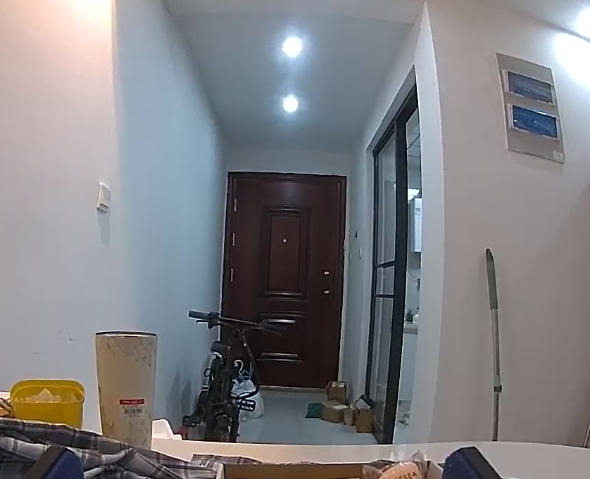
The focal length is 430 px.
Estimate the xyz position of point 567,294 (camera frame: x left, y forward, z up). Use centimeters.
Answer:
(-121.2, 164.1, -18.3)

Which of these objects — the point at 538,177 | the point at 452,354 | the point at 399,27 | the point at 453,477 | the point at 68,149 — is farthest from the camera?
the point at 399,27

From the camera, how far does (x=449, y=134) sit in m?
1.73

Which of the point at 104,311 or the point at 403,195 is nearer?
the point at 104,311

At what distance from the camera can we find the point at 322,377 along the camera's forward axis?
4.20 m

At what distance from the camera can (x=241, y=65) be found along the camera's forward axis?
2.78 m

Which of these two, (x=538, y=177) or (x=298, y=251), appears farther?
(x=298, y=251)

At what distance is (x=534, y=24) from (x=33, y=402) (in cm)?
253.4

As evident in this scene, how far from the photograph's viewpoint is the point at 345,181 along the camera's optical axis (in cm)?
450.6

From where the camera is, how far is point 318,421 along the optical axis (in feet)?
10.21

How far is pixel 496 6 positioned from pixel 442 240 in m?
1.34

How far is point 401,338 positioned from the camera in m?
2.64

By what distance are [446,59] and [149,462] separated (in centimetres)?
195.2

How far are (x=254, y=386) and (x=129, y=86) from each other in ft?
7.51

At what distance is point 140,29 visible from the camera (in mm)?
1626

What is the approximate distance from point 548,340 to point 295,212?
3.12 m

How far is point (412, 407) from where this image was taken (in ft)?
5.95

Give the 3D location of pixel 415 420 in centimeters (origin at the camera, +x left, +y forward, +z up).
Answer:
(-55.1, 174.9, -78.1)

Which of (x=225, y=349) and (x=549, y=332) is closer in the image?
(x=549, y=332)

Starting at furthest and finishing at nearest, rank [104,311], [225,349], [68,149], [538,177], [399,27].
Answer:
[225,349], [399,27], [538,177], [104,311], [68,149]

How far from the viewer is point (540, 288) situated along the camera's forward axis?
164.0cm

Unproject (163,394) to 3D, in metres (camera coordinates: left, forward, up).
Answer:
(0.730, 2.210, -0.845)

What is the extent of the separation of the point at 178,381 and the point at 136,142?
153.9 cm
